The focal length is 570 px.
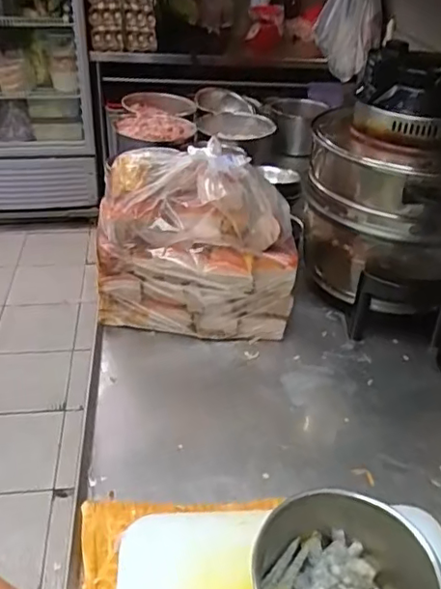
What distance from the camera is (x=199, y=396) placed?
2.732 ft

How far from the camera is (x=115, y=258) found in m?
0.858

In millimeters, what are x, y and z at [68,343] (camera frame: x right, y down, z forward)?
(-592, 188, 2239)

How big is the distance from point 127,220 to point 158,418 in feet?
0.923

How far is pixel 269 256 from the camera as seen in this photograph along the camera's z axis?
839 mm

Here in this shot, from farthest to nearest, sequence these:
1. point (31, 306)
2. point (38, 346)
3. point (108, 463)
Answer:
point (31, 306) → point (38, 346) → point (108, 463)

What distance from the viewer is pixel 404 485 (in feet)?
2.323

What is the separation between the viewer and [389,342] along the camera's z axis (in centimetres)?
94.1

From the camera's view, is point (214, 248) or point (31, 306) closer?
point (214, 248)

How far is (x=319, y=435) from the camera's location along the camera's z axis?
75.9cm

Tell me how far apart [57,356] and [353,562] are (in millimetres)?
1793

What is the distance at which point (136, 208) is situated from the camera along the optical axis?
80.3 cm

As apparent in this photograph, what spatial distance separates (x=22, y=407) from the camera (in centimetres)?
198.0

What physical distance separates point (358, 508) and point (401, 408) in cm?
25.5

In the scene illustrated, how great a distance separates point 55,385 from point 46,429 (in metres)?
0.192

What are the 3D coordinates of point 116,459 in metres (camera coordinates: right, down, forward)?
(-0.132, 0.208, 0.734)

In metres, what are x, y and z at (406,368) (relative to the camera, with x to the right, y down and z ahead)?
(0.291, 0.115, 0.892)

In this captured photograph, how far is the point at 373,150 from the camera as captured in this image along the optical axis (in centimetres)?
87.9

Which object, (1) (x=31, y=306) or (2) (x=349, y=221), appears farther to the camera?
(1) (x=31, y=306)

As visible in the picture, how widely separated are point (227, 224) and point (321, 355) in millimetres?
261

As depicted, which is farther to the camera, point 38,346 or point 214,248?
point 38,346

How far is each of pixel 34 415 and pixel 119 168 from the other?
1357 mm

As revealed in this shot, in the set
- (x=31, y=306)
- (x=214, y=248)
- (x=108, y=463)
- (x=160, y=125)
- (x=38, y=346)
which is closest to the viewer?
(x=108, y=463)
